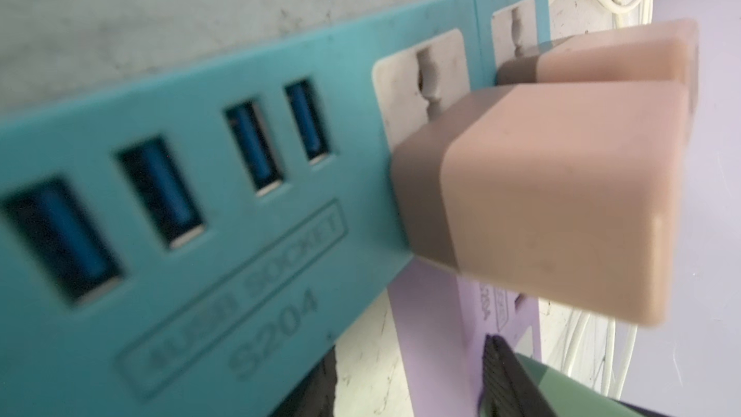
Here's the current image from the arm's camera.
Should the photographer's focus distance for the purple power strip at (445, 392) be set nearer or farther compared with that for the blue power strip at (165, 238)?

Farther.

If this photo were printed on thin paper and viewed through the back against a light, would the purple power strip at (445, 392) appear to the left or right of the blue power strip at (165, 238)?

Left.

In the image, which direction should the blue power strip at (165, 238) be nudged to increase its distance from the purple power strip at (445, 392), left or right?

Left.

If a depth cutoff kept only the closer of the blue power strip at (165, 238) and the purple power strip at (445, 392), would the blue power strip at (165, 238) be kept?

Yes.

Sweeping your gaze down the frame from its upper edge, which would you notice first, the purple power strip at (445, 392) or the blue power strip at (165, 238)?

The blue power strip.

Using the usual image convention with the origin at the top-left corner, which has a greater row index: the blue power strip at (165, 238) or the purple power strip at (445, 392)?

The purple power strip.

